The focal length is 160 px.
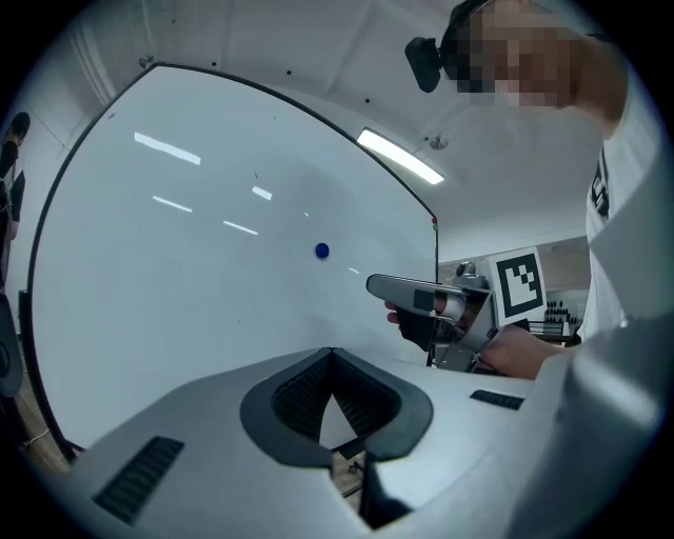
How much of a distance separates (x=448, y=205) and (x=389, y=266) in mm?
3369

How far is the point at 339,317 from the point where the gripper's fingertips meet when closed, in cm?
21.8

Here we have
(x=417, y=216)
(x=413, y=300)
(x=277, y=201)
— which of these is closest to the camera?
(x=413, y=300)

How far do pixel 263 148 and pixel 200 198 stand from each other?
155 millimetres

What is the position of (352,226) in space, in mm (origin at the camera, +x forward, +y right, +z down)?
(365, 36, -102)

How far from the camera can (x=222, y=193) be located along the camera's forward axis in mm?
209

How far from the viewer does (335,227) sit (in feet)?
1.098

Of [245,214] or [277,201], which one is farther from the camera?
[277,201]

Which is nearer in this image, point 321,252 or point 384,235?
point 321,252

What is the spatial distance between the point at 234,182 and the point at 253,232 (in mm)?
94

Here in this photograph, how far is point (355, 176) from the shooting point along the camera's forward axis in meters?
0.390

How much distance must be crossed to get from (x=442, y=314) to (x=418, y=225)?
54.1 centimetres

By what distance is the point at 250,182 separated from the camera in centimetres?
23.5

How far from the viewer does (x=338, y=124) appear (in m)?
1.805

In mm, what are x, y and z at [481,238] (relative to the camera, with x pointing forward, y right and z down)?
(2178, 2528, -555)

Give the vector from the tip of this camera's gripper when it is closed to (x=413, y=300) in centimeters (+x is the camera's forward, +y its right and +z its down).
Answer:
(4.2, 7.0, -2.2)

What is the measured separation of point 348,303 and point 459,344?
23.3 centimetres

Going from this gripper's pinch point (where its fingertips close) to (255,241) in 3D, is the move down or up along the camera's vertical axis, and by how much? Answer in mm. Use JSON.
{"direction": "up", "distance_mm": 100}

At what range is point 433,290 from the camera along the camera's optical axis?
143 mm

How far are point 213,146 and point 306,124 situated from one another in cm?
23.2

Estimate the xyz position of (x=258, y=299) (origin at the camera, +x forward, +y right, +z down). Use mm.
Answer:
(235, -124, 47)

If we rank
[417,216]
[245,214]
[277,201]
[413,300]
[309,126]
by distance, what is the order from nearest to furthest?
[413,300], [245,214], [277,201], [309,126], [417,216]

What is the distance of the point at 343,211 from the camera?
0.353 meters

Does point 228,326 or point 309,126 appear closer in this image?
point 228,326

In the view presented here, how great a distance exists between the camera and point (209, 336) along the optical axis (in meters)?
0.186

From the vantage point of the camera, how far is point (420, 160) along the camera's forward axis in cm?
154.2

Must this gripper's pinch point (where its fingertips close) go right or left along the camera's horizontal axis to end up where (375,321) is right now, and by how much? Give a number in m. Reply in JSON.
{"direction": "right", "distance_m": 0.090}
